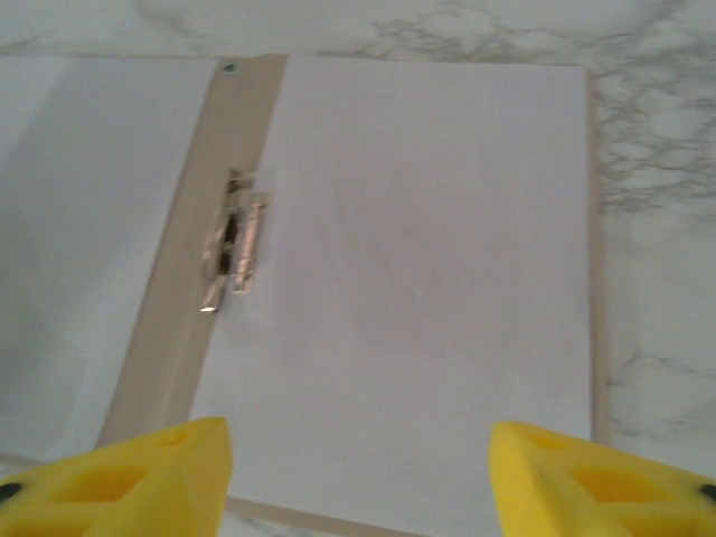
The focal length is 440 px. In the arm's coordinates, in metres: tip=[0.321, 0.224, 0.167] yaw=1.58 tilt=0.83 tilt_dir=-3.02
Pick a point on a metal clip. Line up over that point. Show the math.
Metal clip: pixel (232, 245)
Spot straight below the gripper: (398, 449)
Gap right in the picture ≈ -0.102 m
Gap up in the picture ≈ 0.122 m
Picture right, in the arm's axes = (cos(yaw), sin(yaw)) = (cos(1.58), sin(1.58)) = (-0.009, 1.000)
Picture up, in the arm's axes = (-sin(yaw), cos(yaw)) = (-1.000, -0.009)
Move = gap right × picture right + gap up × picture up = -0.102 × (-0.009, 1.000) + 0.122 × (-1.000, -0.009) = (-0.121, -0.103) m
Goal = tip + move = (0.321, 0.224) + (-0.121, -0.103) = (0.200, 0.121) m
Length of the move = √((-0.121)² + (-0.103)²) = 0.159 m
Lined up before moving (within 0.02 m)? 0.159 ≥ 0.02, so no
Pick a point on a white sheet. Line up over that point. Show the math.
White sheet: pixel (414, 316)
Spot straight below the gripper: (398, 449)
Gap right in the picture ≈ 0.012 m
Gap up in the picture ≈ 0.072 m
Picture right, in the arm's axes = (cos(yaw), sin(yaw)) = (cos(1.58), sin(1.58)) = (-0.009, 1.000)
Picture up, in the arm's axes = (-sin(yaw), cos(yaw)) = (-1.000, -0.009)
Move = gap right × picture right + gap up × picture up = 0.012 × (-0.009, 1.000) + 0.072 × (-1.000, -0.009) = (-0.072, 0.011) m
Goal = tip + move = (0.321, 0.224) + (-0.072, 0.011) = (0.249, 0.235) m
Length of the move = √((-0.072)² + 0.011²) = 0.073 m
Lined up before moving (within 0.02 m)? 0.073 ≥ 0.02, so no
